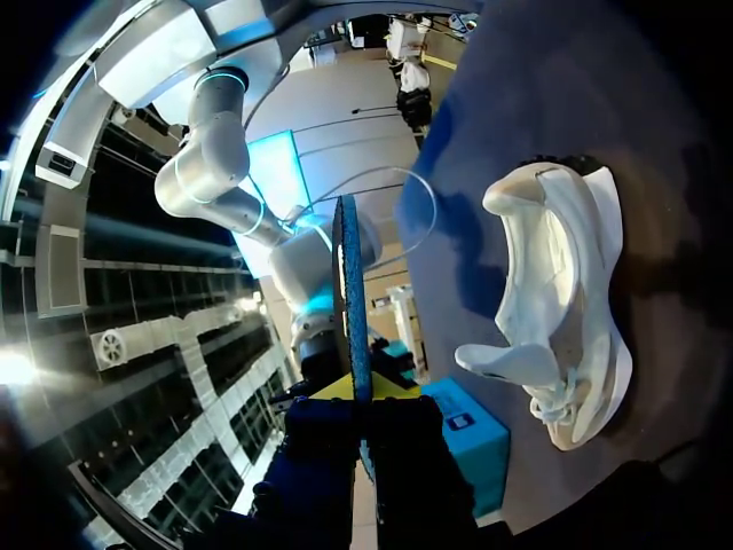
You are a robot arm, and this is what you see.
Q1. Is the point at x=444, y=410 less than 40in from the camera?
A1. yep

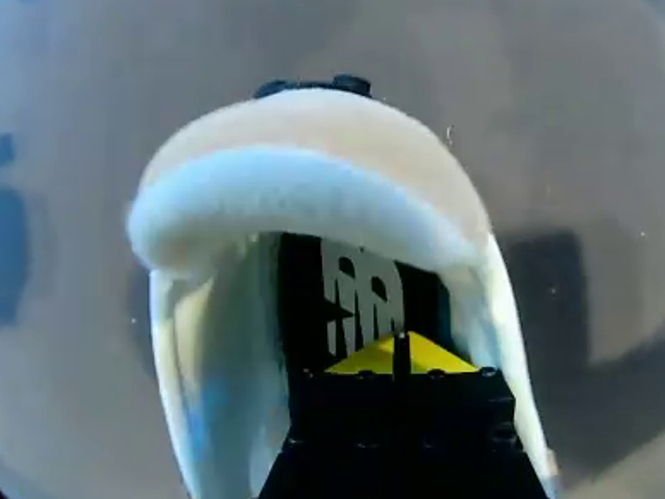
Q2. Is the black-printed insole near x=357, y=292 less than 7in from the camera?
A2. yep

